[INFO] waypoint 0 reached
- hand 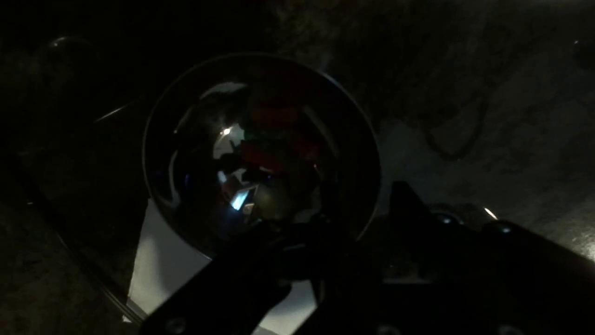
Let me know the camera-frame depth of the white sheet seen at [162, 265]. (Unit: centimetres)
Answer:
29 cm
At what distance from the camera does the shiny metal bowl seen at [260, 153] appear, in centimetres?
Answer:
21 cm
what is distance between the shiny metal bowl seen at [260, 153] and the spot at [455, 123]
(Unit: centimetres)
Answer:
12 cm
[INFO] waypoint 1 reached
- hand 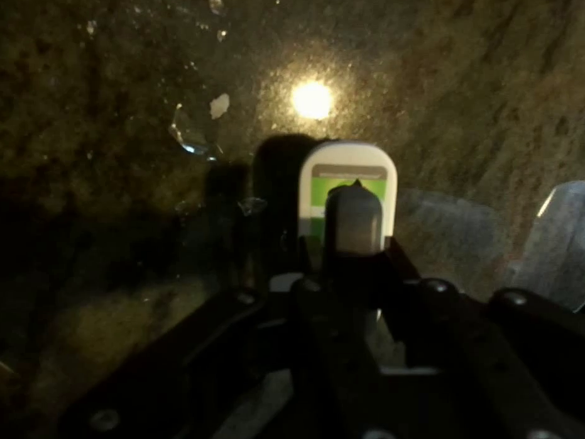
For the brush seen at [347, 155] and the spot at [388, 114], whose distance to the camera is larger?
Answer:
The spot at [388, 114]
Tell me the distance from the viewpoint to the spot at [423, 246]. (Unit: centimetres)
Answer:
25 cm
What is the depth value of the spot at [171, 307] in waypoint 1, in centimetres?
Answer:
21 cm
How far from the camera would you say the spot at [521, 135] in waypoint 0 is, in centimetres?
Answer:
21 cm
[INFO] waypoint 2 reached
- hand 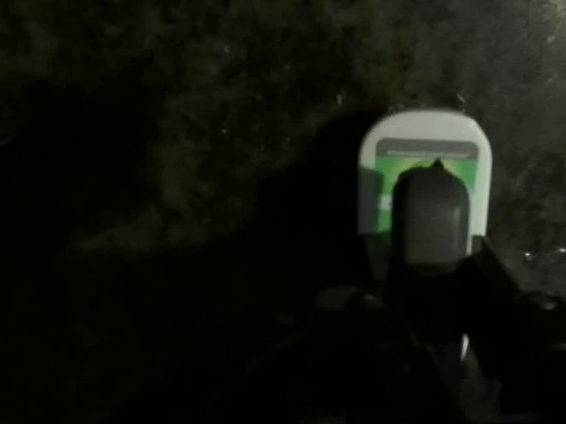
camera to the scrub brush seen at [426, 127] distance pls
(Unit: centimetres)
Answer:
17 cm
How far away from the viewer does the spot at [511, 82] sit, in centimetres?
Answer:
20 cm
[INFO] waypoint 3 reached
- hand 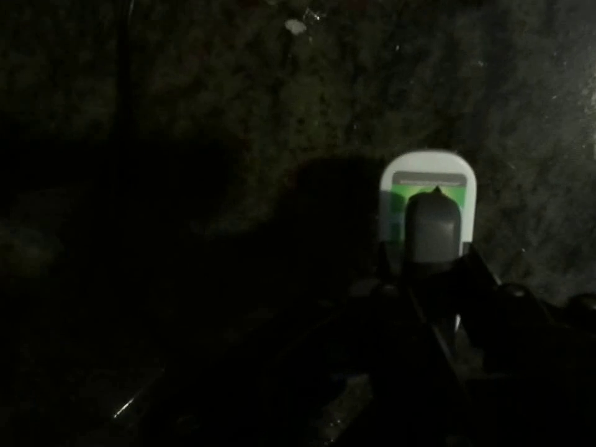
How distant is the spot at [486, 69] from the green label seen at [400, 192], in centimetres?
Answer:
11 cm
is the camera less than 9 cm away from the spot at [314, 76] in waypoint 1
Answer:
No
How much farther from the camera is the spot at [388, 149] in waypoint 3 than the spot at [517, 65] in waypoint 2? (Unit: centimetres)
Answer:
5 cm
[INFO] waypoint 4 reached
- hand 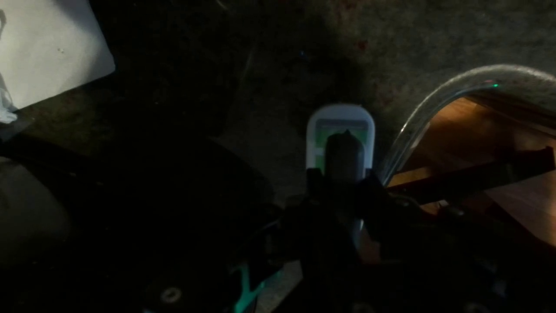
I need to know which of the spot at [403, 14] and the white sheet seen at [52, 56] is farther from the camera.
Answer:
The white sheet seen at [52, 56]
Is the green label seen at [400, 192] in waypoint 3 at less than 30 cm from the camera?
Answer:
Yes
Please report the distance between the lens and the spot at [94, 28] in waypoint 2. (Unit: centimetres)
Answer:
20 cm
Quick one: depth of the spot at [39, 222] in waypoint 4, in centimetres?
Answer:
29 cm
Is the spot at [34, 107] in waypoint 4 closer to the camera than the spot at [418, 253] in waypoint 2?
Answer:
No
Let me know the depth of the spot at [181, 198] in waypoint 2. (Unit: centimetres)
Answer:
21 cm
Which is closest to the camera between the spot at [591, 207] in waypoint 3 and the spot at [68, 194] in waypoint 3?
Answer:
The spot at [591, 207] in waypoint 3
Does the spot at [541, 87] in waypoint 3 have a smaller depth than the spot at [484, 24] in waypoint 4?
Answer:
No
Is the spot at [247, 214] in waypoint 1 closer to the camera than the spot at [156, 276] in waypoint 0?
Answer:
Yes
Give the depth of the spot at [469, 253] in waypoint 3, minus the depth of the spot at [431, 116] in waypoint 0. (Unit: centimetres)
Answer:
-6 cm
